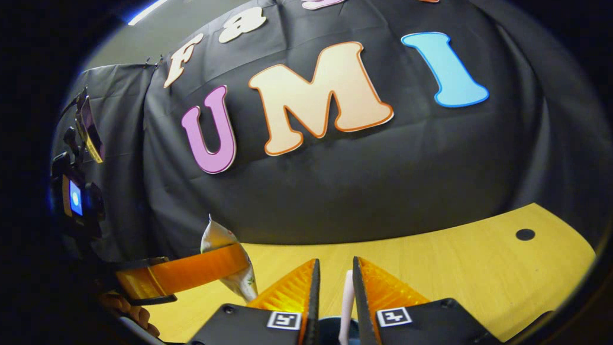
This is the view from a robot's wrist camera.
(1) How far is it from the spot at pixel <254, 158> over to the spot at pixel <486, 255> in cm?
Solution: I get 66.2 cm.
(2) What's the length of the vector from the spot at pixel <310, 55> to the spot at pixel <271, 135> in cm?
Solution: Just about 29.5 cm.
(3) Say which is nearer to the lens: the spot at pixel <438, 221> or the spot at pixel <275, 172>.
Solution: I'd say the spot at pixel <438, 221>.
(4) Out of the spot at pixel <254, 158> and the spot at pixel <210, 193>, which one is the farther away?
Solution: The spot at pixel <210, 193> is farther.
(5) From the spot at pixel <210, 193>, how far is the spot at pixel <438, 221> in cm?
Solution: I'd say 76.7 cm.
(6) 8 cm — is the spot at pixel <486, 255> closer than that to the camera? (yes/no)
Solution: no
(7) Depth of the spot at pixel <310, 55> from the viewer in cm?
Solution: Looks like 46.1 cm.
